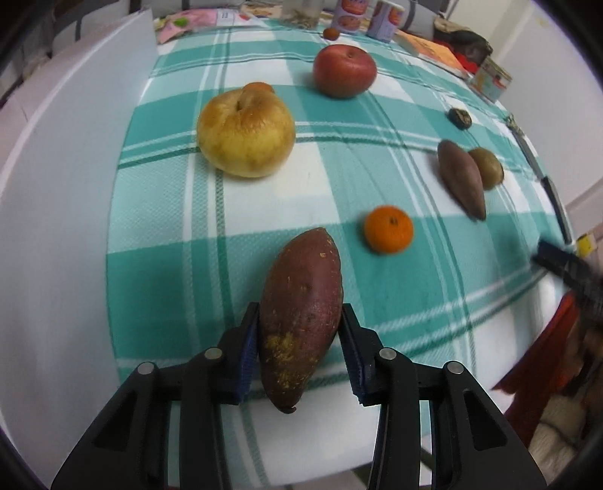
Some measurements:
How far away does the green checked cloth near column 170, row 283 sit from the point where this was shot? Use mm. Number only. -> 125
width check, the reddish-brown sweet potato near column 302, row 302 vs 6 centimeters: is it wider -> no
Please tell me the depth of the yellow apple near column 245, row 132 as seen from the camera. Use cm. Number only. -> 12
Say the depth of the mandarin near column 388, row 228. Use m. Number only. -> 0.13
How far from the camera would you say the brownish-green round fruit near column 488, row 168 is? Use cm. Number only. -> 17
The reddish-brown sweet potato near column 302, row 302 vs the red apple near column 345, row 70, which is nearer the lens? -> reddish-brown sweet potato
